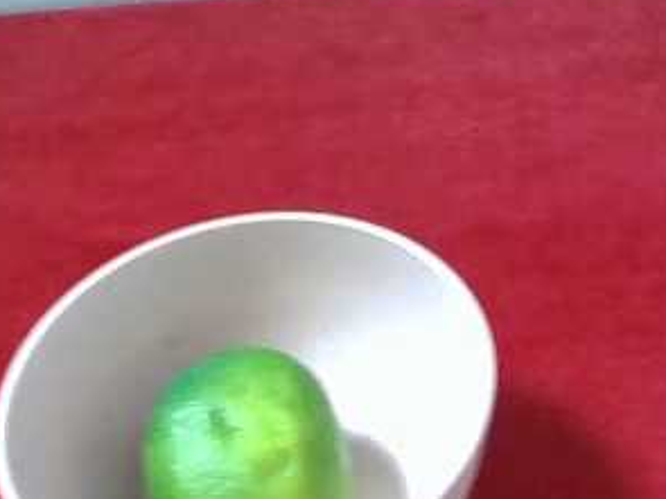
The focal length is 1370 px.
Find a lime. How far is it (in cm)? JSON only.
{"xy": [247, 464], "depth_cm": 40.5}
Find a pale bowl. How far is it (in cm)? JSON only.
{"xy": [416, 303], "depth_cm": 44.3}
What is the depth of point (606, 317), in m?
0.502
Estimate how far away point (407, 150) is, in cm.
57.3
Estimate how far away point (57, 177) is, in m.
0.585
